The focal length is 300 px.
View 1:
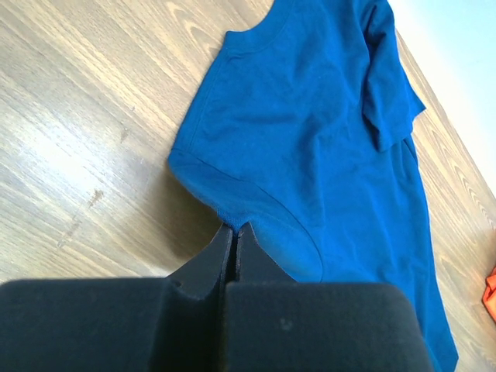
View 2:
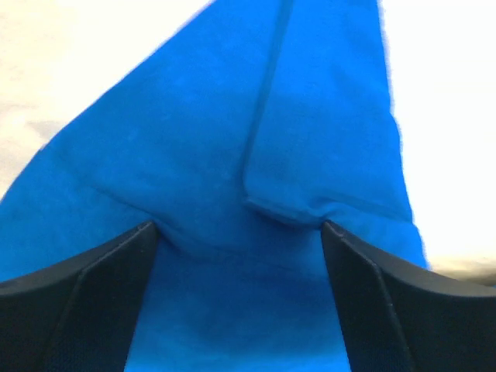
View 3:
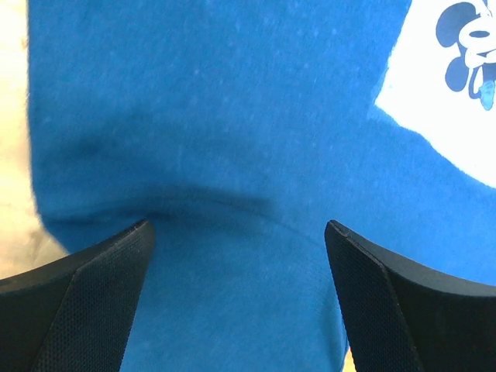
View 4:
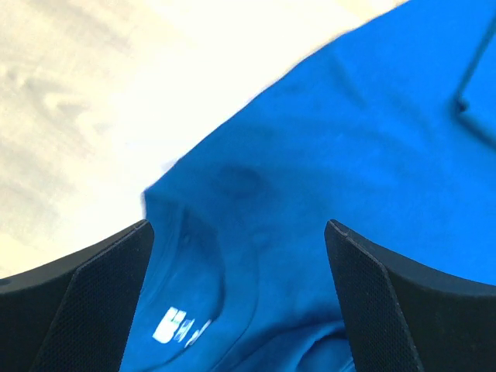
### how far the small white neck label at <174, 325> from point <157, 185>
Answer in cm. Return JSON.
{"result_cm": 9.4}

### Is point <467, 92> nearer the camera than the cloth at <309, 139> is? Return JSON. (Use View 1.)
{"result": false}

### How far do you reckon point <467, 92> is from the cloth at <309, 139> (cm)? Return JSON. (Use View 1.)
{"result_cm": 38.7}

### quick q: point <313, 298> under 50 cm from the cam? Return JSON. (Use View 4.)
{"result": true}

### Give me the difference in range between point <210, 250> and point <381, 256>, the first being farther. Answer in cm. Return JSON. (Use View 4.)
{"result_cm": 10.0}

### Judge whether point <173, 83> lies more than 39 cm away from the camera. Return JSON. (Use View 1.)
{"result": false}

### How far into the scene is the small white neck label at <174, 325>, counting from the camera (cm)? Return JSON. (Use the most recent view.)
{"result_cm": 20.1}

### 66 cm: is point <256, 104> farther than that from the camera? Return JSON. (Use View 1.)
{"result": false}

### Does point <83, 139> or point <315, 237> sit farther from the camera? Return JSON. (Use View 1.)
{"result": "point <315, 237>"}

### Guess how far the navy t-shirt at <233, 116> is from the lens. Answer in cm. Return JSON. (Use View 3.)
{"result_cm": 16.1}

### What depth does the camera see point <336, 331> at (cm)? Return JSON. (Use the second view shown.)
{"result_cm": 16.0}

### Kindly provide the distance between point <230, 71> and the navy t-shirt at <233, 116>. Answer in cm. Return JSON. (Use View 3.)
{"result_cm": 2.3}

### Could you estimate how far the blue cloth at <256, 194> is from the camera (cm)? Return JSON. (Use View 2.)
{"result_cm": 14.5}

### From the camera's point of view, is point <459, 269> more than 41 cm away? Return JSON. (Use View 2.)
{"result": false}

